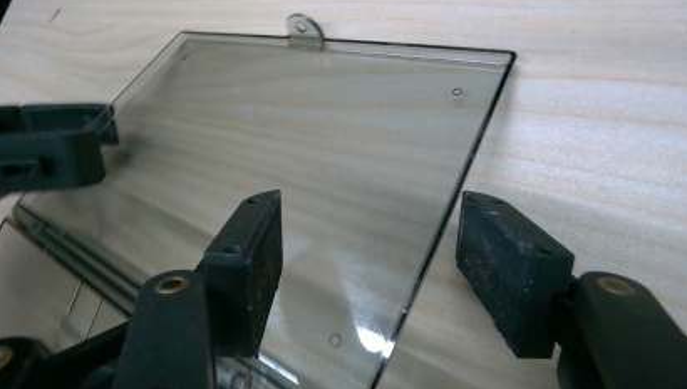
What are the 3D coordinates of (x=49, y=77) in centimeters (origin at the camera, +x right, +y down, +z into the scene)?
(-23.1, -9.2, 28.2)

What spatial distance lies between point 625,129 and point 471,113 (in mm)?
44

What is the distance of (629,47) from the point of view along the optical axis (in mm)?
112

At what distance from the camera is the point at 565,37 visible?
0.121 m

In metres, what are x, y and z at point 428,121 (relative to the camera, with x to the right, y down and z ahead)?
(0.031, -0.027, 0.135)

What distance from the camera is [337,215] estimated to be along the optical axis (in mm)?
141

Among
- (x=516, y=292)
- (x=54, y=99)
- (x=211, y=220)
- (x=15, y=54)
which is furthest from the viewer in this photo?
(x=15, y=54)

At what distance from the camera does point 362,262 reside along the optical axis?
0.132 m

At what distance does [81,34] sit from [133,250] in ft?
0.657

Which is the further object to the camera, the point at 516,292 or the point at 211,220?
the point at 211,220

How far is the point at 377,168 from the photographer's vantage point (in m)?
0.139

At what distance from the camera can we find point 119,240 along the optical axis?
0.637 feet

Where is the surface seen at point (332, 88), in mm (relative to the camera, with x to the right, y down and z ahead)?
(-5, -46, 158)

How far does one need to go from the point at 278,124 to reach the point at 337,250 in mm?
66

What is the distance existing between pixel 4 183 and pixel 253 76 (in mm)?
110

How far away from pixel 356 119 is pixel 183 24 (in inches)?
5.71

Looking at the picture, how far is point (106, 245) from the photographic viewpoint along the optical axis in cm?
19.8

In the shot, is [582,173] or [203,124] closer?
[582,173]

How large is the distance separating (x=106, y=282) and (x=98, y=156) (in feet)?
0.197

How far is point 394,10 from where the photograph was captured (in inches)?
6.05

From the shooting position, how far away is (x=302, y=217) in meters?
0.148

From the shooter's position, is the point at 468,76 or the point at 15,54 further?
the point at 15,54

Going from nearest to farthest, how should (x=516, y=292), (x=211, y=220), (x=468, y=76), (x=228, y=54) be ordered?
(x=516, y=292), (x=468, y=76), (x=211, y=220), (x=228, y=54)
